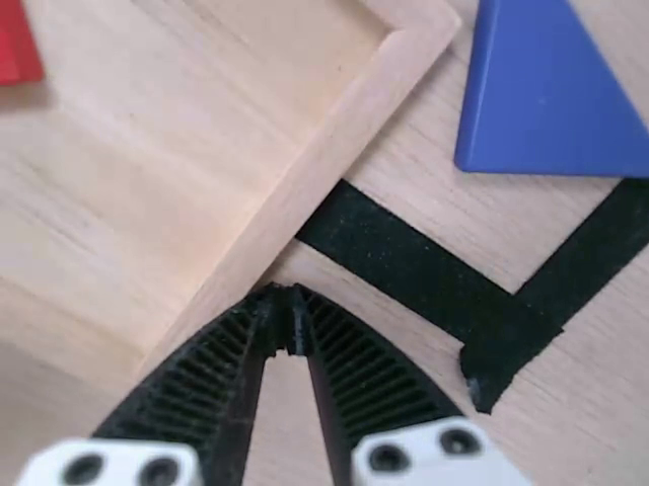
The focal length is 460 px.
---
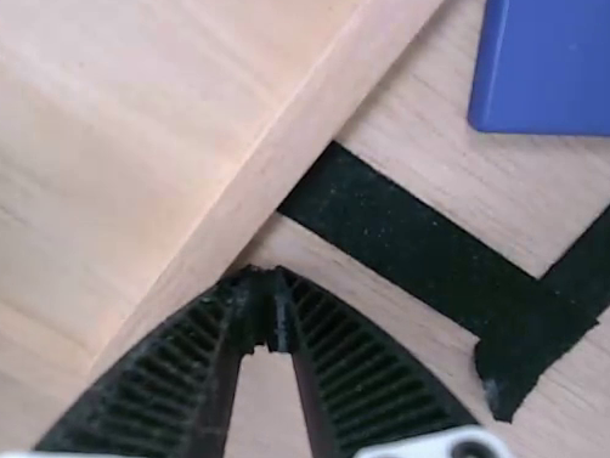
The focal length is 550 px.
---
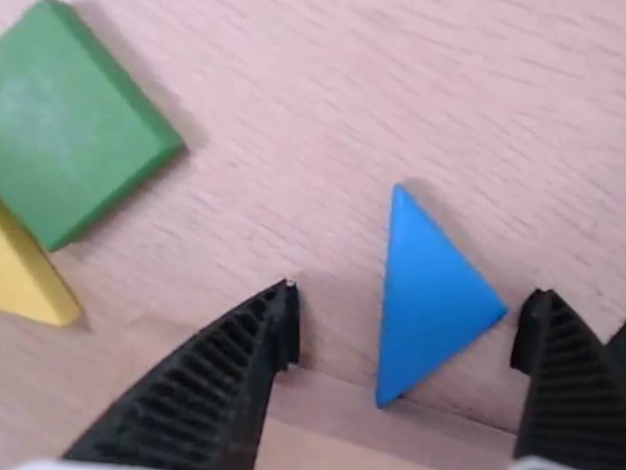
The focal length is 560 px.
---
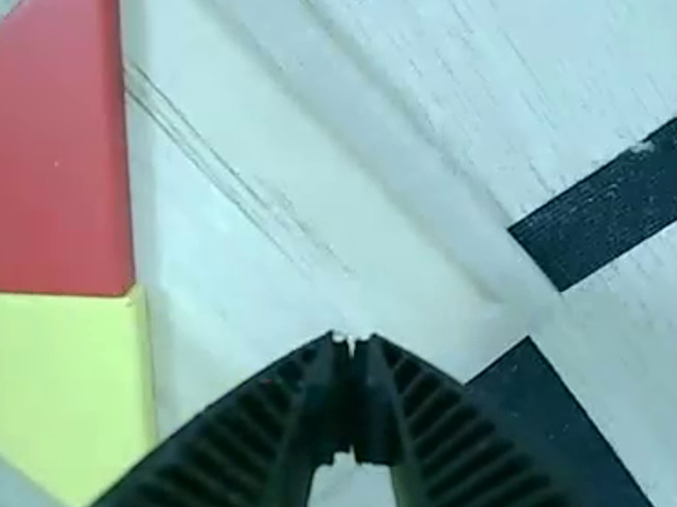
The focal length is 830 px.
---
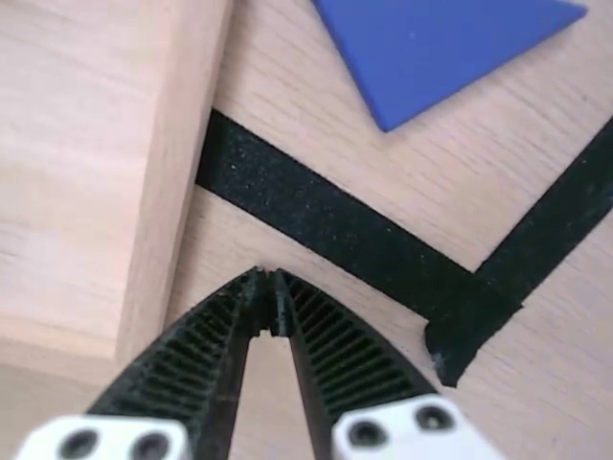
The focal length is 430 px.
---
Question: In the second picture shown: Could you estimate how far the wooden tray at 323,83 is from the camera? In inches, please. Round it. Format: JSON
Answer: {"answer_in": 4}

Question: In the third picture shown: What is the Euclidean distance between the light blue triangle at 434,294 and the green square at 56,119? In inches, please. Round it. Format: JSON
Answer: {"answer_in": 3}

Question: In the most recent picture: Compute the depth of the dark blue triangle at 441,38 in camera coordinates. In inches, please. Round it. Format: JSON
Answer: {"answer_in": 4}

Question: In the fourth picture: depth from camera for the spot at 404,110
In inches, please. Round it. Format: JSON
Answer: {"answer_in": 6}

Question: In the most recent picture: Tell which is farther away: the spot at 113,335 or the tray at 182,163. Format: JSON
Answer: {"answer": "spot at 113,335"}

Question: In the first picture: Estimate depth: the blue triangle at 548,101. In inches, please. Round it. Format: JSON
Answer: {"answer_in": 4}

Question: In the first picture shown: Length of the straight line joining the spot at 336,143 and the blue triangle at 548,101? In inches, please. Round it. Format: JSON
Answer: {"answer_in": 2}

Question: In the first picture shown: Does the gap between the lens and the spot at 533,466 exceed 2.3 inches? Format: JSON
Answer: {"answer": true}

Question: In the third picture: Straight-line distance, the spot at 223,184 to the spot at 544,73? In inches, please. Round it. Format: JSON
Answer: {"answer_in": 3}

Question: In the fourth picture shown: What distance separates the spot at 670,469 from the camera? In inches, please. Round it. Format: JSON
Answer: {"answer_in": 7}

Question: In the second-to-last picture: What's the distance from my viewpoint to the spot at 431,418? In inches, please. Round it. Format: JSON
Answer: {"answer_in": 4}

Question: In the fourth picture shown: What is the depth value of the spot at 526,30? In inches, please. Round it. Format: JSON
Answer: {"answer_in": 6}

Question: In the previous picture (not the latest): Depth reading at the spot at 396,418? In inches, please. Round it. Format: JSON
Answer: {"answer_in": 4}

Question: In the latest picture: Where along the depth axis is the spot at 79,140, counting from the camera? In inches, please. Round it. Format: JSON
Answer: {"answer_in": 4}

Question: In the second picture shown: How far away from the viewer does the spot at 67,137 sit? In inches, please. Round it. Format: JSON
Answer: {"answer_in": 4}

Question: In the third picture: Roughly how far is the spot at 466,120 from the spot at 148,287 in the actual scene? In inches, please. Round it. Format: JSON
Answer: {"answer_in": 3}

